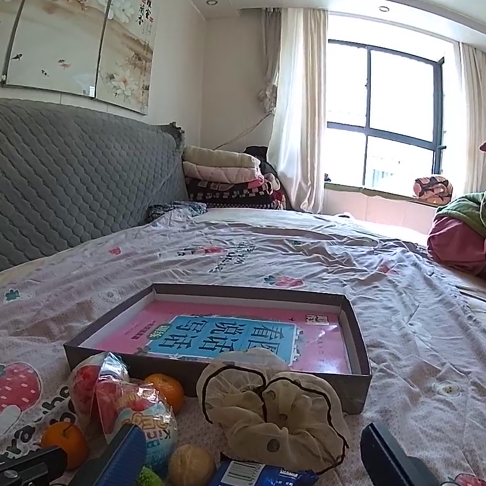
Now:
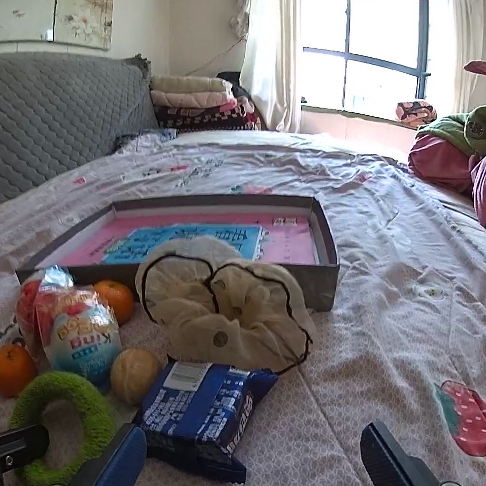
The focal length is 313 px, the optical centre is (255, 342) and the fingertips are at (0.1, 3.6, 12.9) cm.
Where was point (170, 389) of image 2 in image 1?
[227, 485]
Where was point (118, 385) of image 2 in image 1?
[176, 476]
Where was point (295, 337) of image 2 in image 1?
[333, 442]
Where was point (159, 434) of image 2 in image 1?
out of view
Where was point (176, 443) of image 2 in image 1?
out of view
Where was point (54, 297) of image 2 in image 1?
[115, 388]
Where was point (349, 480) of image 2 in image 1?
out of view
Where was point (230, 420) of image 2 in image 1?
out of view
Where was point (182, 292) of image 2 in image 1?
[237, 399]
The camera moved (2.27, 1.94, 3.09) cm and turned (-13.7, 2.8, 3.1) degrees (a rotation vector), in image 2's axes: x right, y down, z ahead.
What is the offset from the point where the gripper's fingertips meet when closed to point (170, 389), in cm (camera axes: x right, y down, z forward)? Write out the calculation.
In image 1: (227, 485)
Lens distortion: large, but it mostly cancels out here
With the camera's turn undone = (227, 485) rotated by (13.7, -2.8, -3.1) degrees = (219, 404)
Parallax in x = 219 - 170 = 49 px
Pixels from centre = 219 - 255 = -36 px
Depth = (focal length * move right - pixels from centre * move ahead) / parallax = (313 * 2.27 - (-36) * 3.09) / 49 = (710.51 - (-111.24)) / 49 = 821.75 / 49 = 16.8 cm
Right of the camera: about -4.7 cm
Down from the camera: about 2.6 cm
Offset = (right, down, depth) - fingertips = (-4.7, 2.6, 16.8) - (0.1, 3.6, 12.9) = (-4.8, -1.0, 3.9) cm
Between the fingers? no
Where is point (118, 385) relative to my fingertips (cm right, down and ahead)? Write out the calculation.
In image 1: (176, 476)
Lens distortion: too large to triangulate
Depth: about 16.8 cm
Right of the camera: about -8.0 cm
Down from the camera: about 2.5 cm
Offset = (right, down, depth) - fingertips = (-8.0, 2.5, 16.8) - (0.1, 3.6, 12.9) = (-8.1, -1.1, 3.9) cm
Between the fingers? no
